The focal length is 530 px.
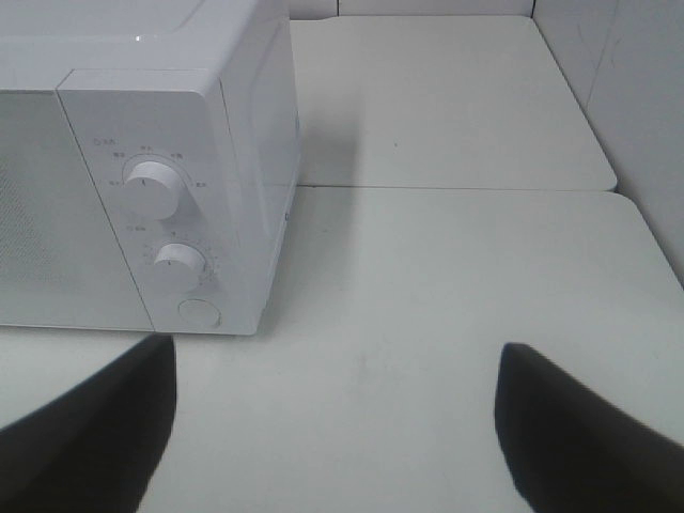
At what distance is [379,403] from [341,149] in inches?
14.66

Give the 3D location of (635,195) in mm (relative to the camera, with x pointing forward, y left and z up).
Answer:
(626, -340, 48)

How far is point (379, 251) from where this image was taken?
565 mm

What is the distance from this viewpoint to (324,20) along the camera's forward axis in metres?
1.03

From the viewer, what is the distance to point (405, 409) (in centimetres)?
42.9

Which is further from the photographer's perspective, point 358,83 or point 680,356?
point 358,83

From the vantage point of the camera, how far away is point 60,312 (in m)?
0.47

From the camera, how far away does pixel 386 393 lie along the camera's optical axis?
0.44m

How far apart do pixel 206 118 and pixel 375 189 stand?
1.102 ft

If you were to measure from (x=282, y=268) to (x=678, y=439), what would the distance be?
1.201ft

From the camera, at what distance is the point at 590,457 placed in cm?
8.2

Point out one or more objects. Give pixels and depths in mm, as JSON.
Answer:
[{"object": "round white push button", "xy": [198, 314], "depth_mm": 457}]

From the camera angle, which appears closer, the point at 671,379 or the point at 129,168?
the point at 129,168

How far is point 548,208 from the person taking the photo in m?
0.60

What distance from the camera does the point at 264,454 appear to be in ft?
1.33

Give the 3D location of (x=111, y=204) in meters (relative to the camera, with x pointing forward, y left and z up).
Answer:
(0.381, 0.163, 0.023)

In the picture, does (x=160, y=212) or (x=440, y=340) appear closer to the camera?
(x=160, y=212)

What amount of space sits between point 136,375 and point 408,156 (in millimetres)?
619
